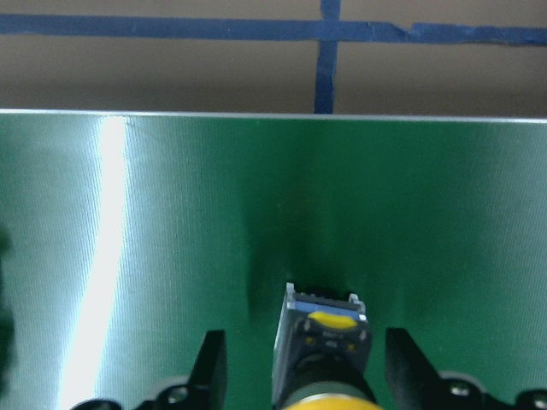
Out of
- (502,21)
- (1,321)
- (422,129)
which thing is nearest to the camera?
(422,129)

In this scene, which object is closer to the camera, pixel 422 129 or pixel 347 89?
pixel 422 129

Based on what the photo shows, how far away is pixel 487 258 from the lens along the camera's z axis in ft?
0.51

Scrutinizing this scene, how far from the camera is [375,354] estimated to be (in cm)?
16.7

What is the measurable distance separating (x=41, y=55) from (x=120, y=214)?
11.5cm

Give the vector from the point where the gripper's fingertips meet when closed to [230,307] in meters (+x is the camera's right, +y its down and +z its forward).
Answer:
(-0.030, -0.015, 0.004)

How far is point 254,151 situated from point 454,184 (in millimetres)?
77

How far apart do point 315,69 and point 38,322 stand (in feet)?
0.57

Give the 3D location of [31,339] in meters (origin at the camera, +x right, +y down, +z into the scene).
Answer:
(-0.105, 0.058, 0.170)

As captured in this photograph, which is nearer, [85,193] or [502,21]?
[85,193]

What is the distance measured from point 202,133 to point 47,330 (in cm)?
10.8

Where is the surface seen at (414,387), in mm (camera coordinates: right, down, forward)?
(41, 54, 116)

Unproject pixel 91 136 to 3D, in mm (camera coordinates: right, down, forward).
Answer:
(-69, -26, 150)

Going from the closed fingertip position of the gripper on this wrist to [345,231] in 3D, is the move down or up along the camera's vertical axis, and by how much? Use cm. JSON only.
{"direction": "up", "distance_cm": 4.7}

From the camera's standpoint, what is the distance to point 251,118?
0.15m

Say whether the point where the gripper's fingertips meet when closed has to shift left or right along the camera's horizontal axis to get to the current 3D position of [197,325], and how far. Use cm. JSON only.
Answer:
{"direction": "left", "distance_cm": 4.4}

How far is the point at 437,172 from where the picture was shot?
0.491 ft

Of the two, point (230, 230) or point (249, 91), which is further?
point (249, 91)

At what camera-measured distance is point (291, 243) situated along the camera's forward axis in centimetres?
15.8

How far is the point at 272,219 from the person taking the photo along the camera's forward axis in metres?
0.16

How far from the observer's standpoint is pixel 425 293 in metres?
0.16

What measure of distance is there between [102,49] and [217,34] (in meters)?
0.06

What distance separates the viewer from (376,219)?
15.5 centimetres

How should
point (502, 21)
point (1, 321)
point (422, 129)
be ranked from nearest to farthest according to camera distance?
point (422, 129)
point (1, 321)
point (502, 21)

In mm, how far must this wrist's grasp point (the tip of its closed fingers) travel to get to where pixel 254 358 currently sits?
24

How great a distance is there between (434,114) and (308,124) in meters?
0.10

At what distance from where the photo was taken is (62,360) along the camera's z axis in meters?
0.17
